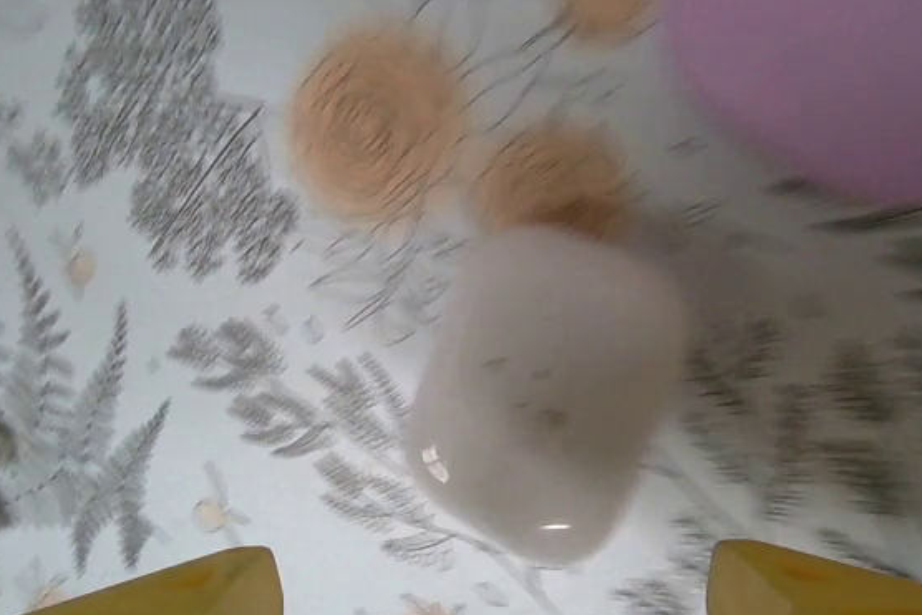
end effector centering move for the floral table cover at pixel (168,146):
Left 3 inches; up 2 inches
end effector centering move for the pink earbud at pixel (848,48):
Right 2 inches; up 3 inches
the white rounded case at pixel (551,397) depth along approach from the jaw tips:
1 inch
the white rounded case at pixel (551,397) left/right of gripper:
Right
Wrist image vertical direction from the gripper axis for the white rounded case at pixel (551,397):
Up
